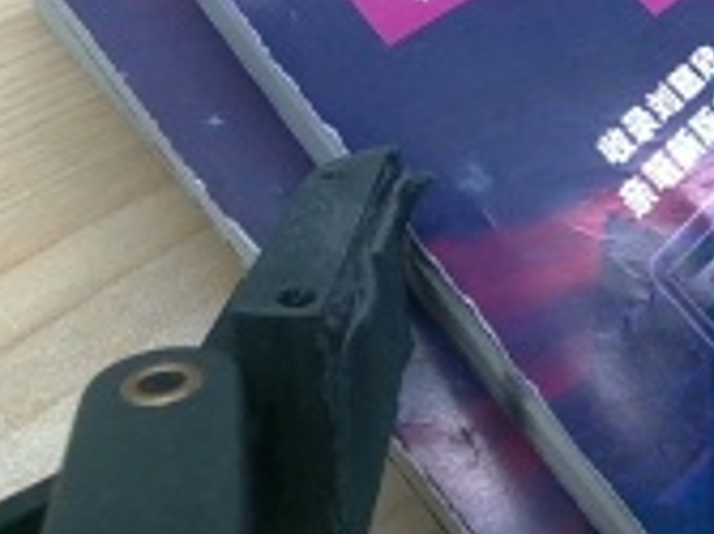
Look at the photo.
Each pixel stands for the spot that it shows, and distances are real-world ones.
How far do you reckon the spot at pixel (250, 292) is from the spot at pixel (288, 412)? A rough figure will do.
10 millimetres.

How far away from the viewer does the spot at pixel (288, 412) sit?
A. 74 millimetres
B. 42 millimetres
A

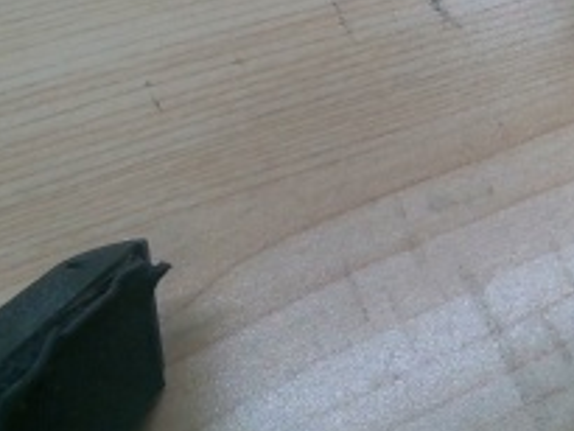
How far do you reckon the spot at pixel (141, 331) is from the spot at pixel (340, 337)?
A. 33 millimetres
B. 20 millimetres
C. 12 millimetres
A

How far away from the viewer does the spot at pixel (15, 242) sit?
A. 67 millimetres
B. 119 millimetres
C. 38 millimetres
B

